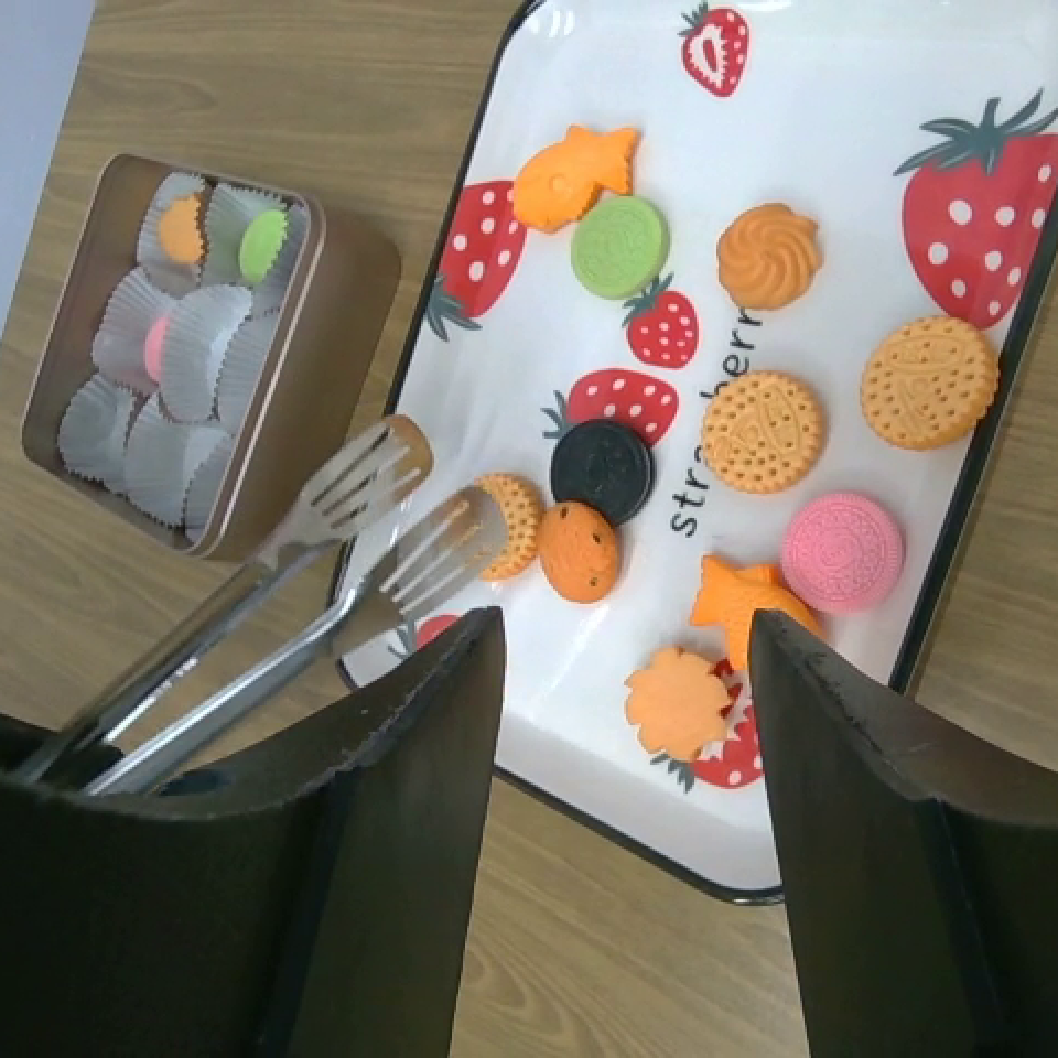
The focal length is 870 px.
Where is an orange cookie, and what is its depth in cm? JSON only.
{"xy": [931, 380], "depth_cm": 29.4}
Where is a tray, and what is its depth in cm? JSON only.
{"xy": [832, 100], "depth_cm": 33.6}
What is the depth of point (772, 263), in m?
0.332
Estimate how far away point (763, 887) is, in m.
0.307
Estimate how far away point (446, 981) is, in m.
0.106
